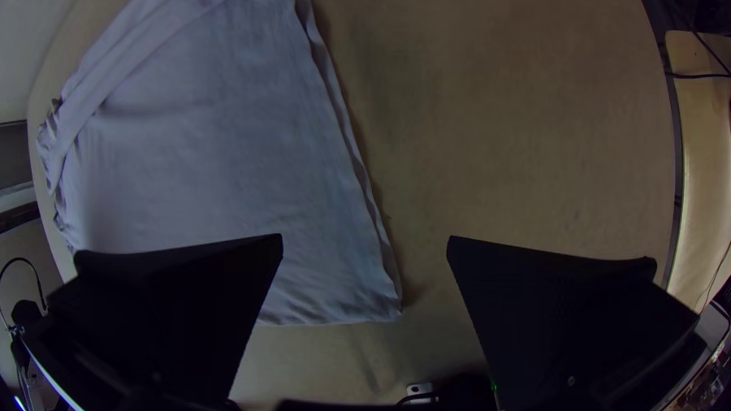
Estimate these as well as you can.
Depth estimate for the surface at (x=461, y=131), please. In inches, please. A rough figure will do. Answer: around 7 inches
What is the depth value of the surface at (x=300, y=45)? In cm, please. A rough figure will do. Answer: around 16 centimeters
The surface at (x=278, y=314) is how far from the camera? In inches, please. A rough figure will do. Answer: around 9 inches
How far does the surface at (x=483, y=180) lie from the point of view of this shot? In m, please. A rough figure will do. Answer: around 0.17 meters
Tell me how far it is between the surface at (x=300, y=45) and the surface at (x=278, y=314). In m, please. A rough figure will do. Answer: around 0.22 meters
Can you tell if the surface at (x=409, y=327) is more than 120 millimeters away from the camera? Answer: yes
